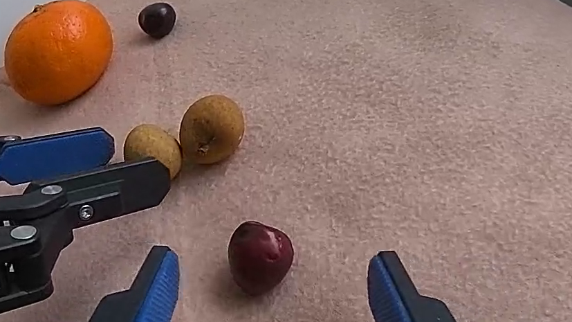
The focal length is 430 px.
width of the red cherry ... 0.022 m
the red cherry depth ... 0.134 m
